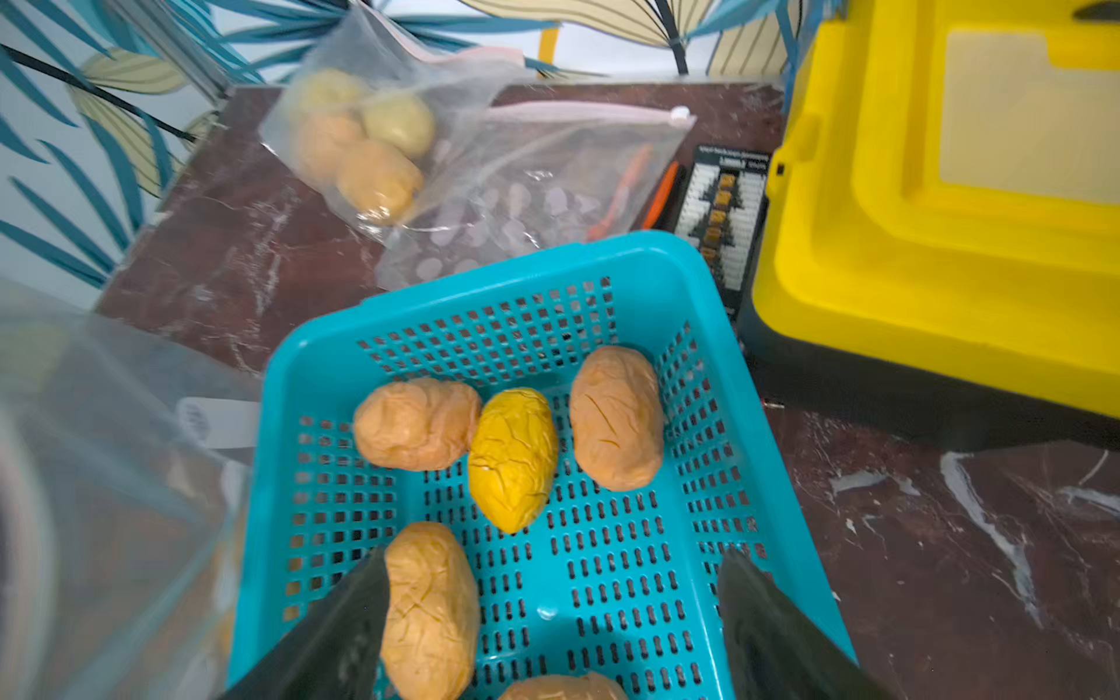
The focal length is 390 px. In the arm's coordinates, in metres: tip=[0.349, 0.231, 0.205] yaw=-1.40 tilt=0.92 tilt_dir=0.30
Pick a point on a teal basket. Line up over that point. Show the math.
Teal basket: at (597, 587)
Where the gripper would land: (598, 554)
Offset right in the picture: about -0.002 m
Offset up in the picture: about -0.018 m
Picture right, in the arm's axes = (cos(yaw), sin(yaw)) = (cos(-1.40), sin(-1.40)) = (0.170, -0.985)
Picture up, in the arm's axes = (-sin(yaw), cos(yaw)) = (0.985, 0.170)
Move = offset right * picture right + offset up * picture up = -0.002 * (0.170, -0.985) + (-0.018) * (0.985, 0.170) = (-0.018, -0.001) m
Goal = tip + move = (0.349, 0.231) + (-0.018, -0.001) = (0.331, 0.230) m
Distance to move = sqrt((-0.018)^2 + (-0.001)^2) = 0.018 m
Lined up to begin with (within 0.02 m)? 0.018 < 0.02, so yes
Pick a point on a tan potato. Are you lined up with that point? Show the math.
Tan potato: at (616, 404)
Where the gripper would land: (598, 554)
Offset right in the picture: about 0.018 m
Offset up in the picture: about 0.078 m
Picture right, in the arm's axes = (cos(yaw), sin(yaw)) = (cos(-1.40), sin(-1.40)) = (0.170, -0.985)
Picture up, in the arm's axes = (-sin(yaw), cos(yaw)) = (0.985, 0.170)
Move = offset right * picture right + offset up * picture up = 0.018 * (0.170, -0.985) + 0.078 * (0.985, 0.170) = (0.080, -0.004) m
Goal = tip + move = (0.349, 0.231) + (0.080, -0.004) = (0.429, 0.227) m
Distance to move = sqrt(0.080^2 + (-0.004)^2) = 0.080 m
Lined up (within 0.02 m)? 0.080 >= 0.02, so no
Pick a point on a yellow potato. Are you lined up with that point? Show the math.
Yellow potato: at (515, 448)
Where the gripper would land: (598, 554)
Offset right in the picture: about -0.047 m
Offset up in the picture: about 0.057 m
Picture right, in the arm's axes = (cos(yaw), sin(yaw)) = (cos(-1.40), sin(-1.40)) = (0.170, -0.985)
Picture up, in the arm's axes = (-sin(yaw), cos(yaw)) = (0.985, 0.170)
Move = offset right * picture right + offset up * picture up = -0.047 * (0.170, -0.985) + 0.057 * (0.985, 0.170) = (0.048, 0.056) m
Goal = tip + move = (0.349, 0.231) + (0.048, 0.056) = (0.397, 0.287) m
Distance to move = sqrt(0.048^2 + 0.056^2) = 0.074 m
Lined up (within 0.02 m)? 0.074 >= 0.02, so no
